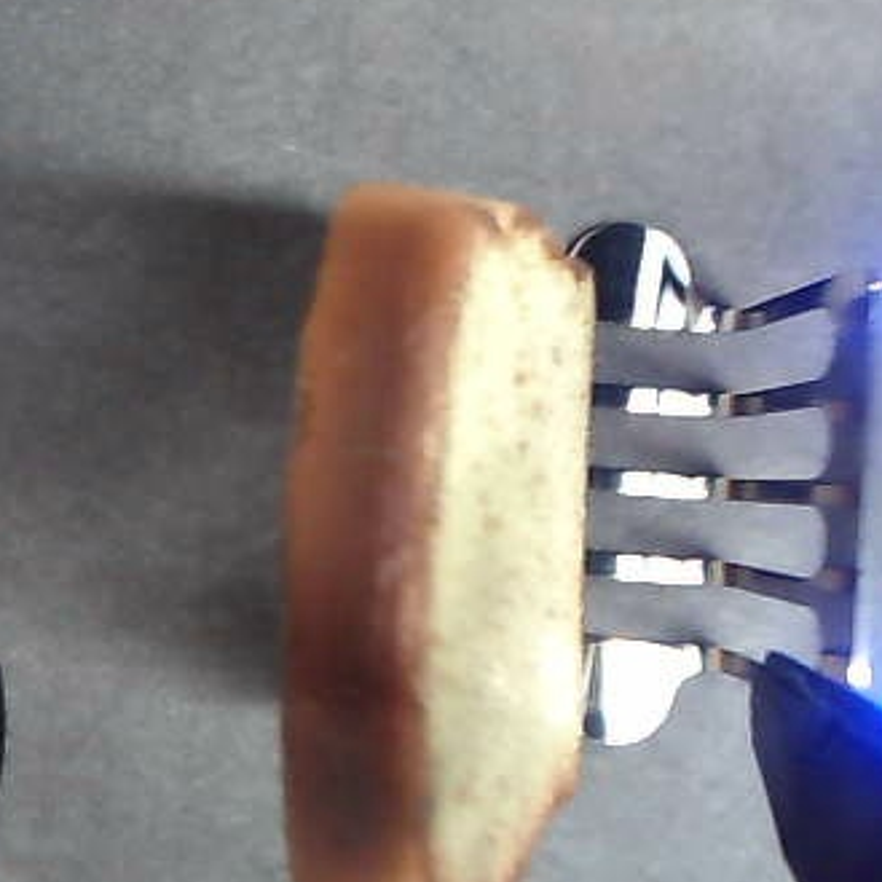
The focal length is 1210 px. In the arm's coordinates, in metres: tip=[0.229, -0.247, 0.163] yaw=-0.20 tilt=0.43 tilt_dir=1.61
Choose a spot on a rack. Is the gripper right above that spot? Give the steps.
Rack: at (735, 483)
Going straight down, the gripper lands at: (461, 622)
Gap right in the image ≈ 0.062 m
Gap up in the image ≈ 0.031 m
Image right, in the arm's axes = (cos(yaw), sin(yaw)) = (cos(-0.20), sin(-0.20)) = (0.980, -0.199)
Image up, in the arm's axes = (-sin(yaw), cos(yaw)) = (0.199, 0.980)
Move = gap right × image right + gap up × image up = 0.062 × (0.980, -0.199) + 0.031 × (0.199, 0.980) = (0.067, 0.018) m
Goal = tip + move = (0.229, -0.247) + (0.067, 0.018) = (0.296, -0.229) m
Length of the move = √(0.067² + 0.018²) = 0.069 m
Lined up (within 0.02 m)? 0.069 ≥ 0.02, so no
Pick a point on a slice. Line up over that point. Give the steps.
Slice: at (427, 575)
Going straight down, the gripper lands at: (461, 622)
Gap right in the image ≈ 0.003 m
Gap up in the image ≈ 0.017 m
Image right, in the arm's axes = (cos(yaw), sin(yaw)) = (cos(-0.20), sin(-0.20)) = (0.980, -0.199)
Image up, in the arm's axes = (-sin(yaw), cos(yaw)) = (0.199, 0.980)
Move = gap right × image right + gap up × image up = 0.003 × (0.980, -0.199) + 0.017 × (0.199, 0.980) = (0.006, 0.016) m
Goal = tip + move = (0.229, -0.247) + (0.006, 0.016) = (0.235, -0.231) m
Length of the move = √(0.006² + 0.016²) = 0.017 m
Lined up before the move (within 0.02 m)? 0.017 < 0.02, so yes
